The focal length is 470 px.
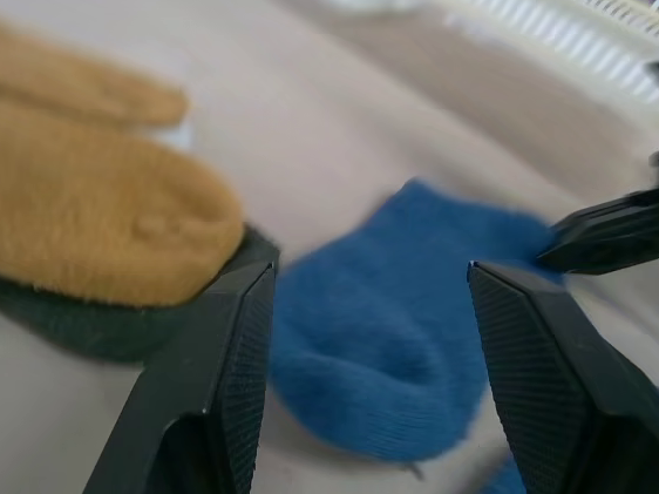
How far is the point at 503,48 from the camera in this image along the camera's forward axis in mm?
537

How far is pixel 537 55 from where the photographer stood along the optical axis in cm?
53.6

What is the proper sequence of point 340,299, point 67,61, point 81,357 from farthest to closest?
point 67,61
point 340,299
point 81,357

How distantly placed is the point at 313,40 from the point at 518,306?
1.063ft

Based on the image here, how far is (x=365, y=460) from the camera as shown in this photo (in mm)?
129

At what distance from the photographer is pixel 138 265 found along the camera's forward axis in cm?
13.0

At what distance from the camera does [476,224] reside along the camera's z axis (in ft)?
0.734

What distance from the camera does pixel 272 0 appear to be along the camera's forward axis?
38.7 centimetres

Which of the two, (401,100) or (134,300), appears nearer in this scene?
(134,300)

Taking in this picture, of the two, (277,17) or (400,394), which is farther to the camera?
(277,17)

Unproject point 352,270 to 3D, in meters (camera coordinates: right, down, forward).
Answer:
(0.009, 0.009, 0.177)

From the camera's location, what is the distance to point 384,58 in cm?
37.4

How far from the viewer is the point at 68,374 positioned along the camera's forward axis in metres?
0.121

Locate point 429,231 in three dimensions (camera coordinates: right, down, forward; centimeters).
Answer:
(4.6, -0.7, 21.3)

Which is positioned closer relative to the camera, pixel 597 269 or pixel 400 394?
pixel 400 394

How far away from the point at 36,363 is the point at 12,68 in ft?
0.426

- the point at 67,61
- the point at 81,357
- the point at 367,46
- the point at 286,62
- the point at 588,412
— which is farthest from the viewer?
the point at 367,46

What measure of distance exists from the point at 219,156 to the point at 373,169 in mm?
83

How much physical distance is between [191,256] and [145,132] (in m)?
0.078

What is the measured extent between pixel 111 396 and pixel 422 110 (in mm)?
274

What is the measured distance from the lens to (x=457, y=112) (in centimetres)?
34.5

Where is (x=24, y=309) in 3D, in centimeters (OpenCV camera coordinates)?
(-8.5, 1.7, 12.6)

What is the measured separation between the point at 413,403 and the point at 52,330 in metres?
0.105
